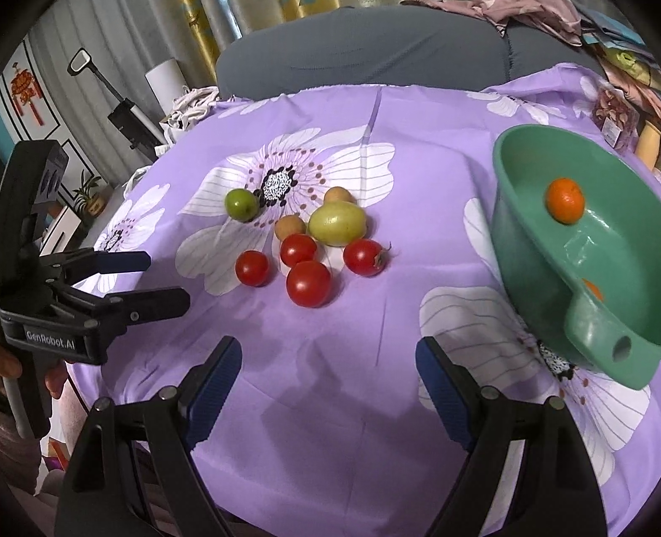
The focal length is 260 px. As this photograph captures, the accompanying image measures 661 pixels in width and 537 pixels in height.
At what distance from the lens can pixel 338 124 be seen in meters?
0.316

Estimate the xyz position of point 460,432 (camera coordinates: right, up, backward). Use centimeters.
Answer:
(4.0, -5.0, -6.0)

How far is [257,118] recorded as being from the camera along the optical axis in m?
0.422

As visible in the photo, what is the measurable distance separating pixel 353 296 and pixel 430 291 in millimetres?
54

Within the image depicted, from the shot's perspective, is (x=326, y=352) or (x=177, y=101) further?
(x=177, y=101)

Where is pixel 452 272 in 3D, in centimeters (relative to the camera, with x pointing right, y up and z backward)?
(7.3, -0.2, -14.2)

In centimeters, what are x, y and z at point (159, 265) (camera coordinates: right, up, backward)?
(-16.5, 0.3, -21.0)

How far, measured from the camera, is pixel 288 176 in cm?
25.3

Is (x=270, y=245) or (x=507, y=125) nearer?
(x=270, y=245)

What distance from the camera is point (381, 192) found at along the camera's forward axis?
0.220 m

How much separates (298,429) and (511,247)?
15.0cm

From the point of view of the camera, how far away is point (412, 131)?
282mm

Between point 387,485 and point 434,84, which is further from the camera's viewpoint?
point 434,84

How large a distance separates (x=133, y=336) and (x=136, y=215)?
0.877 feet

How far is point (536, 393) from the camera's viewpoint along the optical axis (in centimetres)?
8.3

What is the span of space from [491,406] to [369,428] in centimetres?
7.2

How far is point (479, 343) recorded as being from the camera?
10.7cm

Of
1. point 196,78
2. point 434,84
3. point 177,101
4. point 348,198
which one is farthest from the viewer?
point 196,78

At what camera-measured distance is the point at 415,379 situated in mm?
123

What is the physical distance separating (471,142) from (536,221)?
0.126 m

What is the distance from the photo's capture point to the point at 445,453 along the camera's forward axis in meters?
0.088

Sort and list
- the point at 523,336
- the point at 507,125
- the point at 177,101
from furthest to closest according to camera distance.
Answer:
the point at 177,101, the point at 507,125, the point at 523,336

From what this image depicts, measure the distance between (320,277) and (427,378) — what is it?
0.093 m
